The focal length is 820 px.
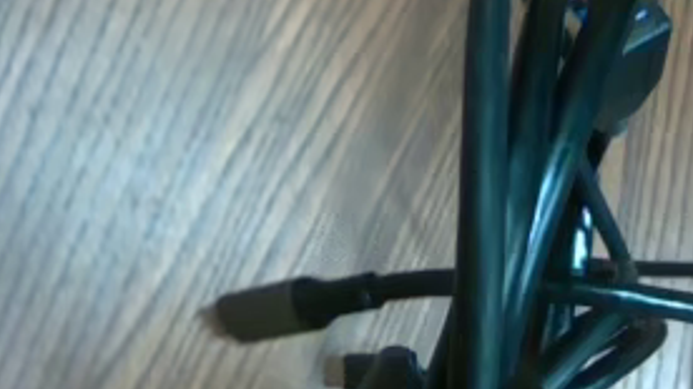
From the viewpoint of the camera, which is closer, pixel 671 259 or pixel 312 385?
pixel 312 385

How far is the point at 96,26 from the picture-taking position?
1.096 feet

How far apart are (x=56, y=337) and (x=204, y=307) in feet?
0.17

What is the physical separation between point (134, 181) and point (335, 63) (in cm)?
9.3

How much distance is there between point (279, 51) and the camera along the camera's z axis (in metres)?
0.35

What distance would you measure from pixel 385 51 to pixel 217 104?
7.5 centimetres

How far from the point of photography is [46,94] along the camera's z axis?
12.92 inches

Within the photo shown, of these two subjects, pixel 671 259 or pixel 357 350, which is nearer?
pixel 357 350

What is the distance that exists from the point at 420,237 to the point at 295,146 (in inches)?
2.54

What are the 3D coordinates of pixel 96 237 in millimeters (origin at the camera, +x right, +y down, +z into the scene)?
(-91, 15, 325)

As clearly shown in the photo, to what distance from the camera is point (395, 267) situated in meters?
0.34

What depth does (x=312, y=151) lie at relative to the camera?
344 millimetres

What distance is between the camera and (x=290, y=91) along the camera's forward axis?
13.58 inches

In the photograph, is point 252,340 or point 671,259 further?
point 671,259

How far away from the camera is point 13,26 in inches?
12.93

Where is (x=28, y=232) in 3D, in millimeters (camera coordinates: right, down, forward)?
(-114, 12, 321)

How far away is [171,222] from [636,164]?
0.679 feet

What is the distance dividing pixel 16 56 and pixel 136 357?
0.12 metres

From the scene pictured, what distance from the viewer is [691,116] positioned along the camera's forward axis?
37.9 centimetres

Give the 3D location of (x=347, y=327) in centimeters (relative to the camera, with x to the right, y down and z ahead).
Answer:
(0.2, 5.2, 33.8)

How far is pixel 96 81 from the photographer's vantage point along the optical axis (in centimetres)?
33.2
